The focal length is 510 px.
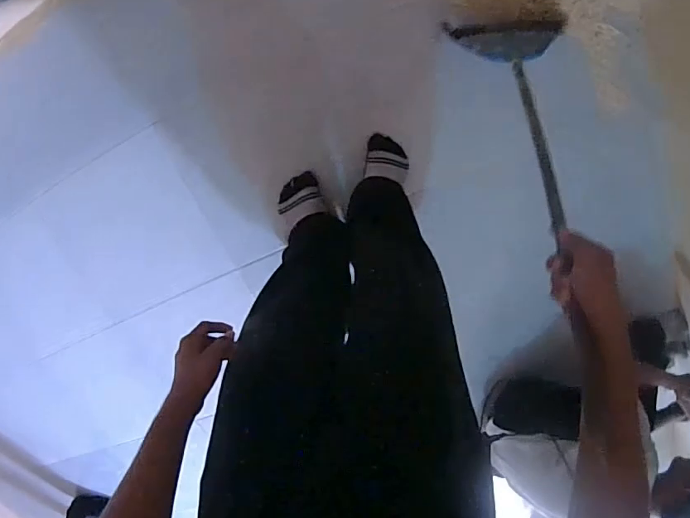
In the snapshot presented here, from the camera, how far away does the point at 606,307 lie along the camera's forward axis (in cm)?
45.5

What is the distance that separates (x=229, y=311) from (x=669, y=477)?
1.261 meters

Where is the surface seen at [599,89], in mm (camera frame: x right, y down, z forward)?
(635, -428, 1108)

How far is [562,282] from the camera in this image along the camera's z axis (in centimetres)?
48.9

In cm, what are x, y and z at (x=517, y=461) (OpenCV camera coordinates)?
(49.9, 59.7, 134.8)

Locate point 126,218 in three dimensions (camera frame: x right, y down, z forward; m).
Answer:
(-0.566, -0.102, 1.226)

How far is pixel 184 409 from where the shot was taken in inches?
22.90

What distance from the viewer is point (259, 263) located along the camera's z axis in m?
1.241

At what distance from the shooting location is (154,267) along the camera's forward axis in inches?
49.81

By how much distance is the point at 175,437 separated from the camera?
551 mm

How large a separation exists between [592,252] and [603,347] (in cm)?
11.1

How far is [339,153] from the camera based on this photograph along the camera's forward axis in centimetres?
113.3

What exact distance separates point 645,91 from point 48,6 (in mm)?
1424

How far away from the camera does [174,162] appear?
1154 millimetres

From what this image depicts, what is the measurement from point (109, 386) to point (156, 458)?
3.518ft

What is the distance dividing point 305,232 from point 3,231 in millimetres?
945

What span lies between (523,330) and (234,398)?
0.961m

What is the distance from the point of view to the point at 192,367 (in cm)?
61.7
